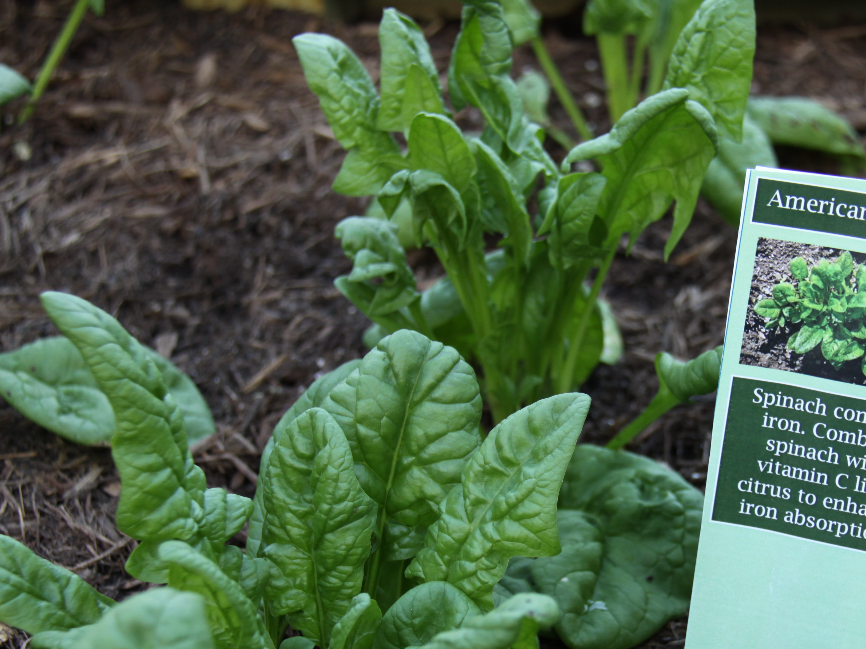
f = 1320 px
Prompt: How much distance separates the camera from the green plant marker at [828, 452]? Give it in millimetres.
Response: 451 mm

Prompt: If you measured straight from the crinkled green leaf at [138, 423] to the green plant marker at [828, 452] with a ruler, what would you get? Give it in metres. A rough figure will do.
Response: 0.23 m

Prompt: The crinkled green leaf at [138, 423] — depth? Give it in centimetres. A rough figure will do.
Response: 40 cm

